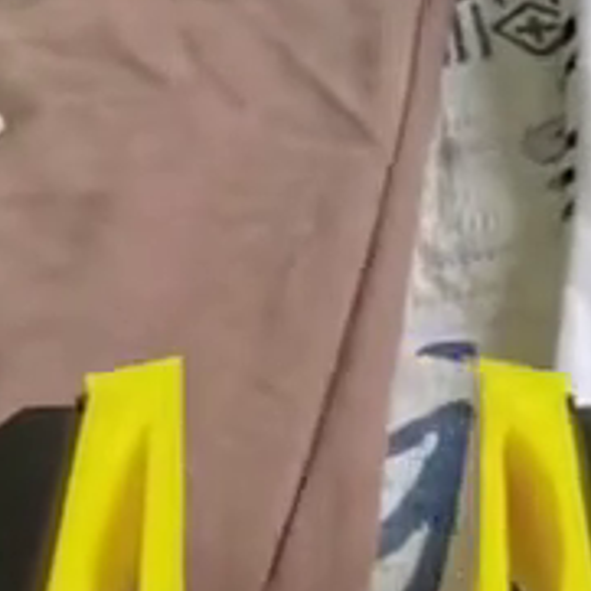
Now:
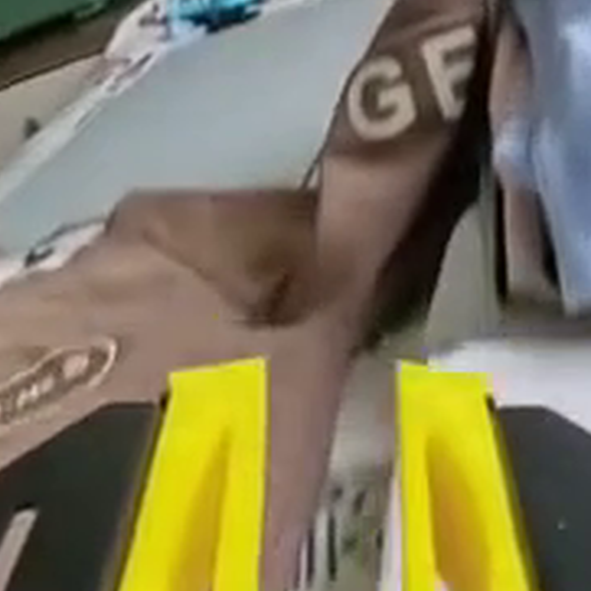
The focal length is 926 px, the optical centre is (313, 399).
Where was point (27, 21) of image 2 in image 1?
out of view
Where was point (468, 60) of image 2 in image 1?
out of view
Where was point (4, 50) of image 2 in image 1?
out of view
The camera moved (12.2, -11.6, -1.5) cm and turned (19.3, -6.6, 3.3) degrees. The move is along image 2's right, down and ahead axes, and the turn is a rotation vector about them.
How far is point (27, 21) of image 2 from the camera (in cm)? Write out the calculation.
In image 1: out of view, so can't triangulate
Depth by eye ≈ 240.2 cm
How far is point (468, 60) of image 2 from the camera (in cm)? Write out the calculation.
In image 1: out of view, so can't triangulate
Depth by eye ≈ 59.7 cm
